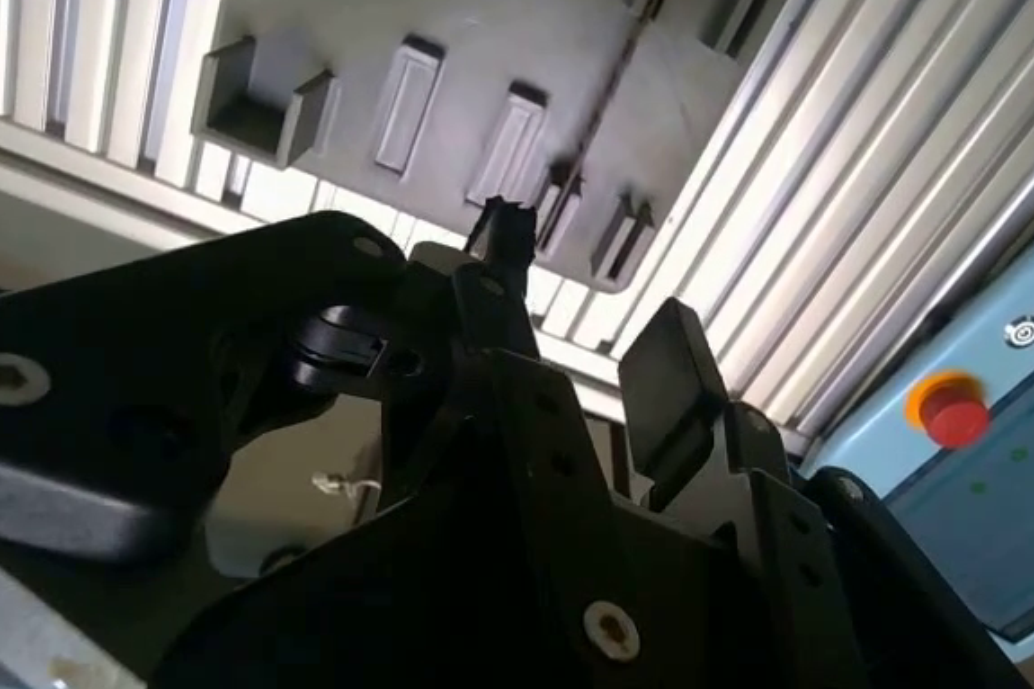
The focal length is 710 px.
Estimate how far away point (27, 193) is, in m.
0.334
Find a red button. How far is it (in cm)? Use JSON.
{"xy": [953, 418], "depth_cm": 33.4}
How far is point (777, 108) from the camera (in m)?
0.314
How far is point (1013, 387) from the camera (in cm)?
35.3
